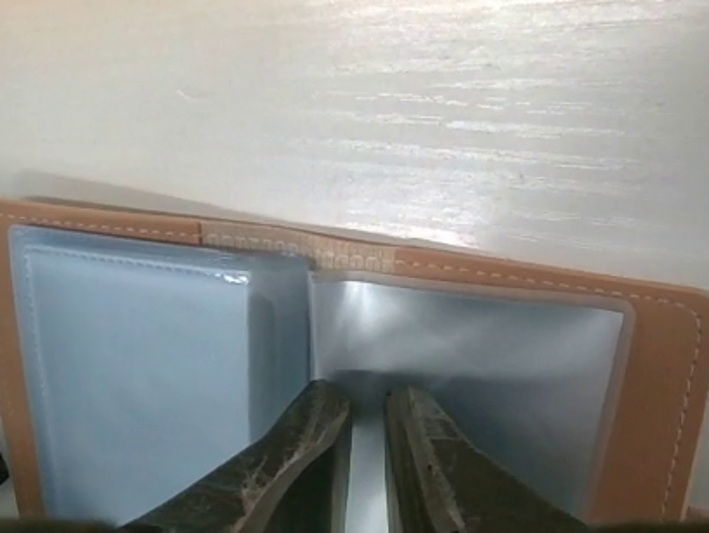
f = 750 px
If I'm looking through this camera, how far away is the spot at pixel (x=363, y=115) (inches)? Use a full sentence. The spot at pixel (x=363, y=115) appears at a camera distance of 5.5 inches.
Is it the spot at pixel (x=18, y=316) or the spot at pixel (x=325, y=495) that's closer to the camera? Use a full sentence. Between the spot at pixel (x=325, y=495) and the spot at pixel (x=18, y=316), the nearer to the camera turns out to be the spot at pixel (x=325, y=495).
What is the distance between the spot at pixel (x=489, y=254) and the spot at pixel (x=129, y=360), measured point to point (inches)? Use a full sentence. Between the spot at pixel (x=489, y=254) and the spot at pixel (x=129, y=360), the distance is 3.3 inches.
camera to the spot at pixel (x=397, y=210) distance pls
Give it in inches. Use a full sentence. The spot at pixel (x=397, y=210) has a depth from the camera of 5.6 inches.
Does the gap between the lens and the spot at pixel (x=129, y=360) exceed 8.4 inches? True or false? False
the spot at pixel (x=581, y=415) further than 3 inches from cam
True or false? True
